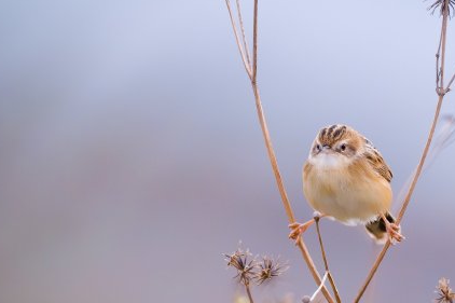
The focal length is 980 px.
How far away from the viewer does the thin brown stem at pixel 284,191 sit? The distance from the camera to the thin brown stem at pixel 284,191 comes out to 44.0 cm.
